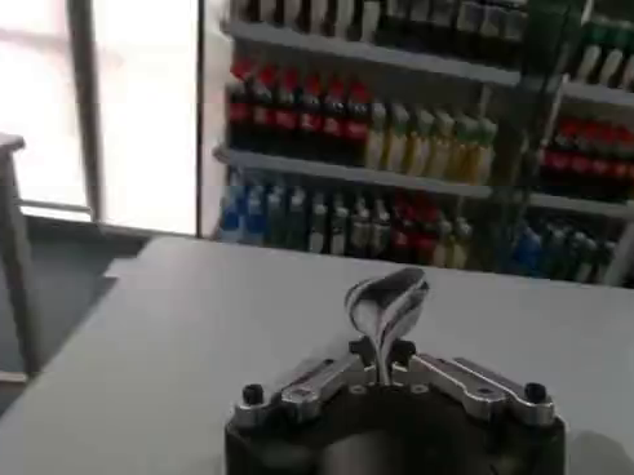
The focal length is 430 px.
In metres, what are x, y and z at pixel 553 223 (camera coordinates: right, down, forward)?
(0.868, -0.050, 1.489)

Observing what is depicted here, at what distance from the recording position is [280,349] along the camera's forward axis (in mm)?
446

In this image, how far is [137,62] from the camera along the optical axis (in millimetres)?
1827

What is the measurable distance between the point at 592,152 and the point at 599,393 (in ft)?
3.894

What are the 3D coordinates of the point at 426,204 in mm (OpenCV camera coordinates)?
(382, -114, 1450)

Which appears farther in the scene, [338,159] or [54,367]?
[338,159]

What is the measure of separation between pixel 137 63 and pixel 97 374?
1750 mm

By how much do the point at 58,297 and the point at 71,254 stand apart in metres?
0.339

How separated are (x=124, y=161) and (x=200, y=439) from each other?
1.889 m

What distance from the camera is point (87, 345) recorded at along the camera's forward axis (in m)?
0.422

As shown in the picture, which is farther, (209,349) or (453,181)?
(453,181)

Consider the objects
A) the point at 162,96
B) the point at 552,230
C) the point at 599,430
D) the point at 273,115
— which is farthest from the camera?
the point at 162,96

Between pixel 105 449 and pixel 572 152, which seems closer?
pixel 105 449

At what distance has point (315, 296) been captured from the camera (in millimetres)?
545

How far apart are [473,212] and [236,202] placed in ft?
2.732

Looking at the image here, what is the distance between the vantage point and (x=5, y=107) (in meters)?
1.937

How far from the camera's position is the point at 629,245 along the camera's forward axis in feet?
4.063

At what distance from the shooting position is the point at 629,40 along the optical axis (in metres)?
1.220

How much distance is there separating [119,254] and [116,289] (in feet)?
5.593

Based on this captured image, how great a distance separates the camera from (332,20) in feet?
4.039

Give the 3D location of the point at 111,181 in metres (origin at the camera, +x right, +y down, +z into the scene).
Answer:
(-0.930, -0.256, 2.032)

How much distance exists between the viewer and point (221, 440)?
0.341 meters

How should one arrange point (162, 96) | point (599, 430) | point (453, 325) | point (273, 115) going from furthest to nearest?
point (162, 96)
point (273, 115)
point (453, 325)
point (599, 430)
